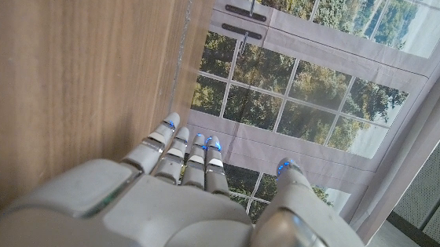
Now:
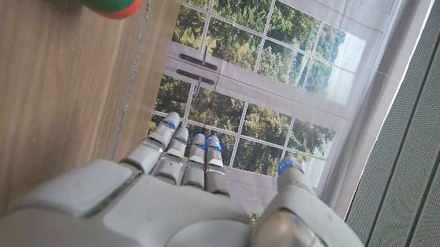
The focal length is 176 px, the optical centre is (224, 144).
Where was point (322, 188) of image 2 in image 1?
[378, 161]
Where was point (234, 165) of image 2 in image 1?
[278, 130]
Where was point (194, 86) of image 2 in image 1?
[240, 42]
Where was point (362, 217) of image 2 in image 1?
[421, 197]
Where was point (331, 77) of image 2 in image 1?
[415, 20]
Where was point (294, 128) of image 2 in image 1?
[352, 90]
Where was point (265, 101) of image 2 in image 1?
[321, 57]
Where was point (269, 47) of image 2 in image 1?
out of view
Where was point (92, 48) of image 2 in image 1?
out of view
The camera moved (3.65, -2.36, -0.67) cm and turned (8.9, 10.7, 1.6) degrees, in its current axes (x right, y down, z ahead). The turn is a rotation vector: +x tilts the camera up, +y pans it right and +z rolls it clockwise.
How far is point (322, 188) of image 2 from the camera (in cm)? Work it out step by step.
In image 1: (378, 161)
Lens distortion: small
Corrected for the turn = (378, 161) rotated by (-8.9, -10.7, -1.6) degrees = (331, 182)
Parallax in x = 331 - 322 = 9 px, too small to triangulate
Depth ≈ 75.0 cm
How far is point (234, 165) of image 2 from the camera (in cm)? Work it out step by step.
In image 1: (278, 130)
Lens distortion: small
Corrected for the turn = (278, 130) rotated by (-8.9, -10.7, -1.6) degrees = (244, 156)
Parallax in x = 244 - 234 = 10 px
Pixels from centre = 244 - 224 = 20 px
Depth = (focal length * move right - pixels from centre * move ahead) / parallax = (176 * 3.65 - 20 * (-0.67)) / 10 = (642.4 - (-13.4)) / 10 = 655.8 / 10 = 65.6 cm
